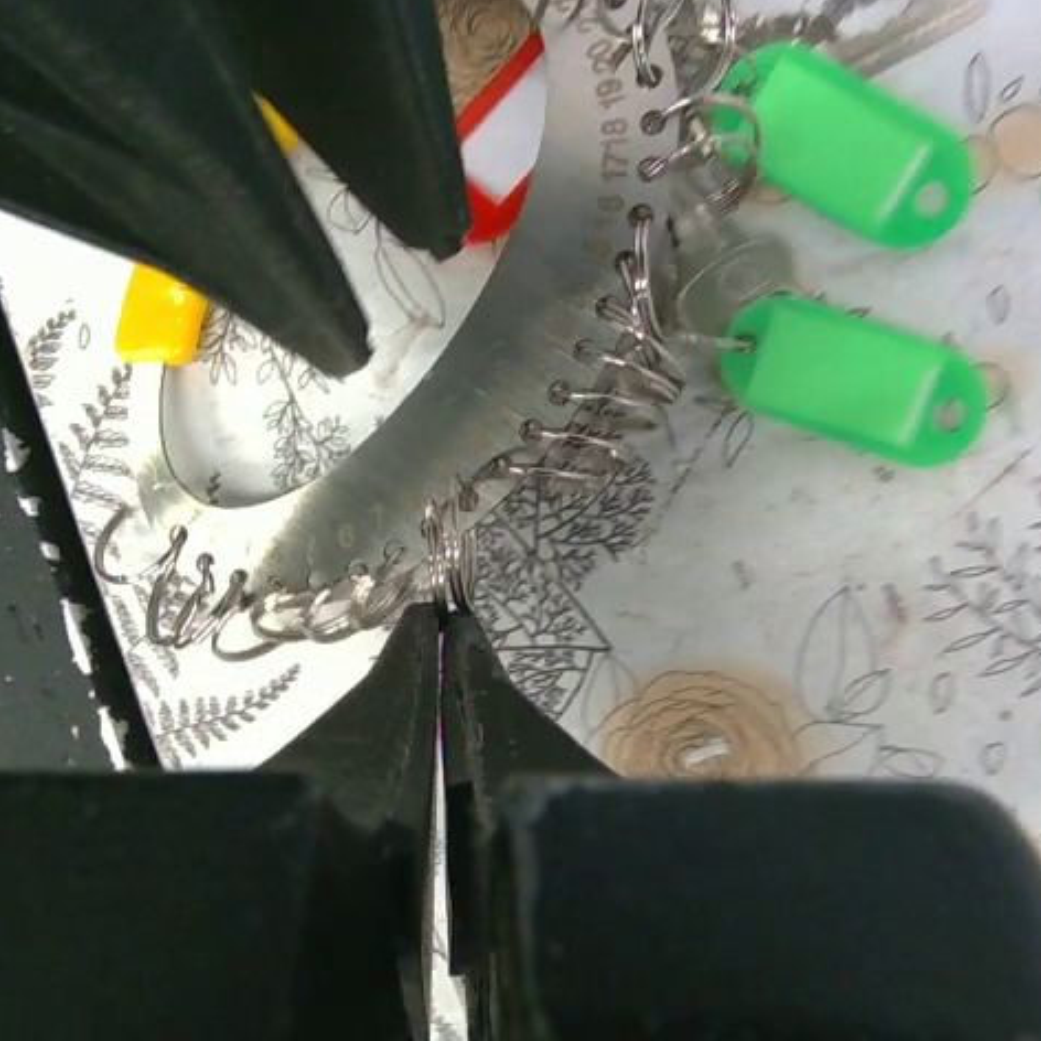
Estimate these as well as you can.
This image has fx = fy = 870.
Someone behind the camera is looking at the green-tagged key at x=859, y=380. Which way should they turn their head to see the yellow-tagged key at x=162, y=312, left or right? Left.
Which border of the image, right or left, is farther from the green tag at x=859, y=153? Left.
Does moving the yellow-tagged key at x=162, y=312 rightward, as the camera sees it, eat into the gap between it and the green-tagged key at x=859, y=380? Yes.
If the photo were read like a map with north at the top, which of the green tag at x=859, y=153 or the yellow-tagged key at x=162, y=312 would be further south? The yellow-tagged key.
